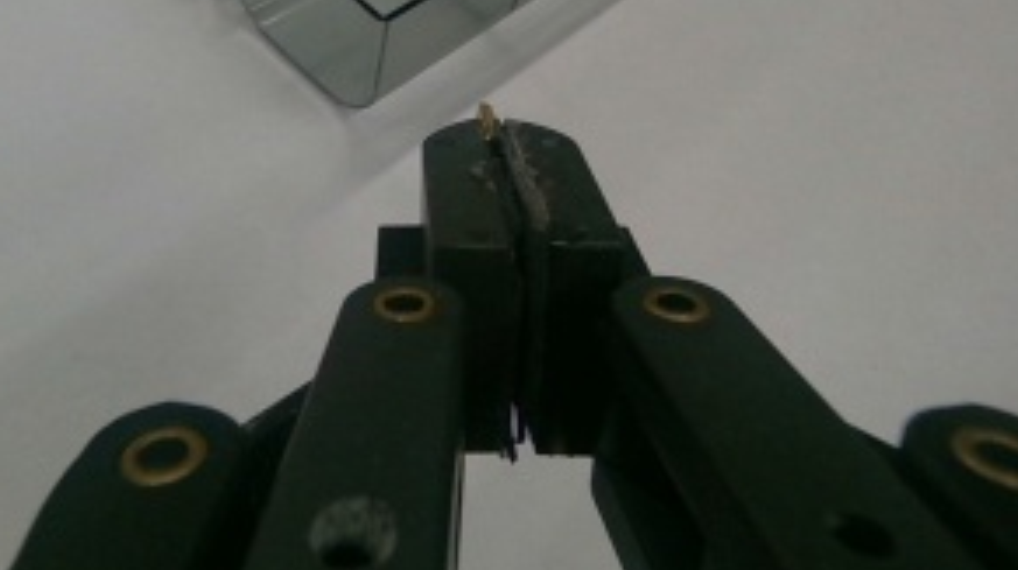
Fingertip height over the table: 8.4 cm.
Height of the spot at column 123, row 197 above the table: 0.0 cm.
